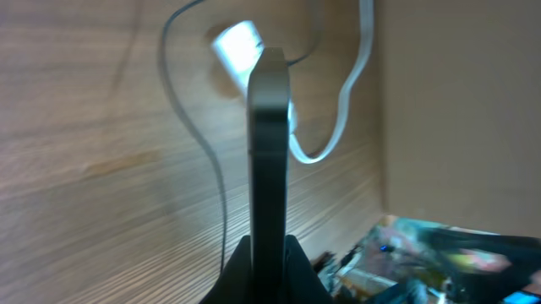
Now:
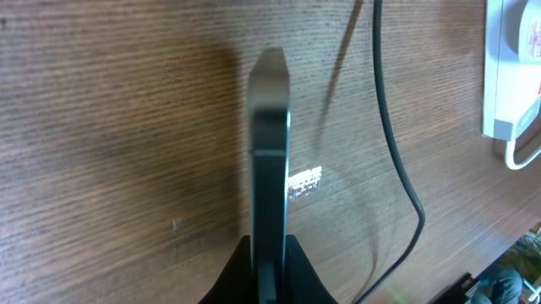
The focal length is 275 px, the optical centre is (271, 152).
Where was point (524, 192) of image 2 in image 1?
[343, 188]
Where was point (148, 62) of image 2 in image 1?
[73, 98]
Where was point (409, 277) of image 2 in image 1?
hidden
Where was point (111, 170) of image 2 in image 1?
[56, 137]
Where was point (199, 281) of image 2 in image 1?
[98, 203]
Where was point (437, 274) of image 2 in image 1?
hidden
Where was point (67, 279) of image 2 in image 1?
[32, 186]
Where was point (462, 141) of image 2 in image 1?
hidden
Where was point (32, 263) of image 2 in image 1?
[19, 174]
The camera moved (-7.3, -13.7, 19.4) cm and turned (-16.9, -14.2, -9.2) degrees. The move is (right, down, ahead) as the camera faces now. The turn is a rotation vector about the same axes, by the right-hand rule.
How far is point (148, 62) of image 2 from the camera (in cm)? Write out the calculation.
In image 1: (73, 98)
Lens distortion: small
With the camera's turn undone = (73, 98) rotated by (16.9, 14.2, 9.2) degrees = (163, -7)
Parallax in y = -7 − 62 = -69 px
Pixels from centre = -7 − 152 = -159 px
Depth = (focal length × move down − pixels from centre × move ahead) ÷ parallax = (275 × (-13.7) − (-159) × 19.4) ÷ (-69) = (-3767.5 − (-3084.6)) ÷ (-69) = -682.9 ÷ (-69) = 9.9 cm
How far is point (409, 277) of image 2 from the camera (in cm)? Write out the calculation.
In image 1: hidden, so can't triangulate
Estimated depth ≈ 33.2 cm
